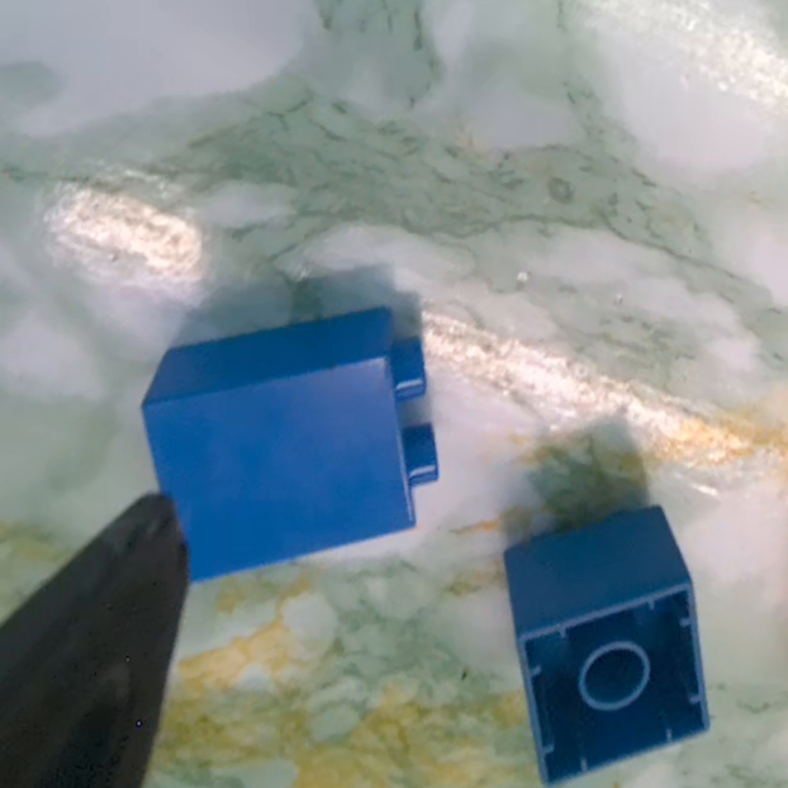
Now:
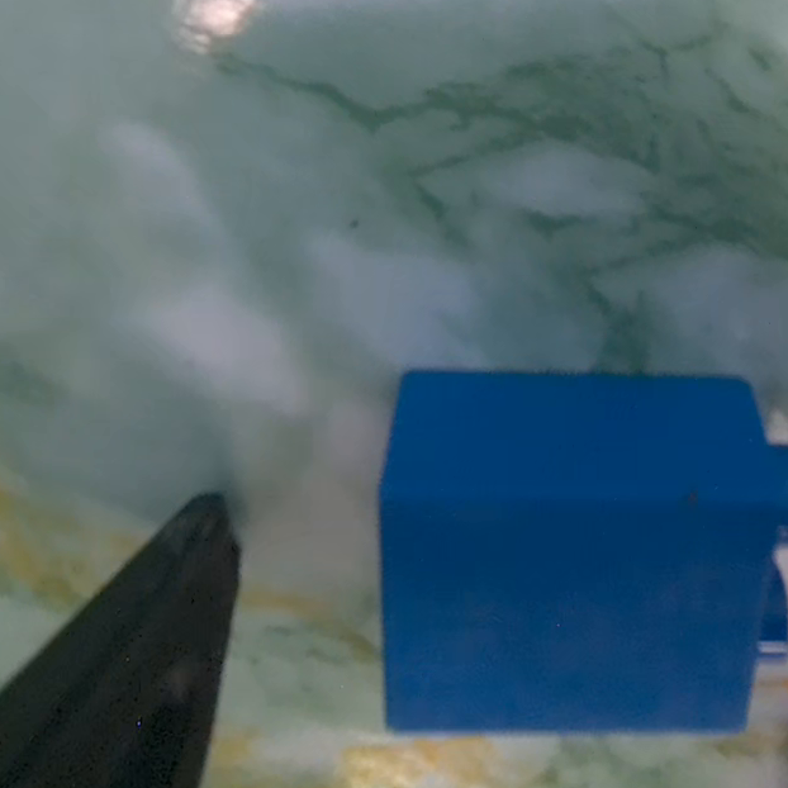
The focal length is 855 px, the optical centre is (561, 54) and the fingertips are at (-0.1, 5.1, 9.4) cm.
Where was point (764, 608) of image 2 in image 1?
[401, 431]
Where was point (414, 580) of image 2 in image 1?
[179, 482]
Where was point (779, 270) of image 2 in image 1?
[388, 232]
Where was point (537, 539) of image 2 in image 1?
[245, 414]
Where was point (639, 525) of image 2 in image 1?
[305, 390]
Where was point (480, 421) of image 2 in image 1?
[211, 362]
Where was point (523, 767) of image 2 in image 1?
[316, 642]
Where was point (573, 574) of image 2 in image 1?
[273, 433]
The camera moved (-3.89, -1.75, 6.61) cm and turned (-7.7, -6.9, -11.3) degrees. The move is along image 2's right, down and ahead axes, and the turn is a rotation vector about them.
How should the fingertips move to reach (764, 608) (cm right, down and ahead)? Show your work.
In image 1: (401, 431)
Lens distortion: small
Without the rotation = (401, 431) rotated by (7.7, 6.9, 11.3) degrees = (455, 270)
Parallax in y = 270 - 608 = -338 px
Pixels from centre = 270 - 54 = 216 px
Depth = (focal length × move down - pixels from centre × move ahead) / parallax = (855 × (-1.75) - 216 × 6.61) / (-338) = (-1496.25 - 1427.76) / (-338) = -2924.01 / (-338) = 8.7 cm
Right of the camera ≈ 2.1 cm
Down from the camera ≈ 5.3 cm
From the fingertips = (right, down, depth) - fingertips = (2.1, 5.3, 8.7) - (-0.1, 5.1, 9.4) = (2.2, 0.2, -0.7) cm
Between the fingers? maybe
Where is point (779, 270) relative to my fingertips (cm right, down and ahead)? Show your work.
In image 1: (388, 232)
Lens distortion: small
Without the rotation = (388, 232) rotated by (7.7, 6.9, 11.3) degrees = (475, 87)
Parallax in x = 475 - 779 = -304 px
Pixels from centre = 475 - 561 = -86 px
Depth = (focal length × move right - pixels from centre × move ahead) / parallax = (855 × (-3.89) - (-86) × 6.61) / (-304) = (-3325.95 - (-568.46)) / (-304) = -2757.49 / (-304) = 9.1 cm
Right of the camera = (x - centre x) × depth / focal length = (779 - 561) × 9.1 / 855 = 2.3 cm
Down from the camera = (y - centre y) × depth / focal length = (270 - 54) × 9.1 / 855 = 2.3 cm
From the fingertips = (right, down, depth) - fingertips = (2.3, 2.3, 9.1) - (-0.1, 5.1, 9.4) = (2.4, -2.8, -0.3) cm
Between the fingers? no
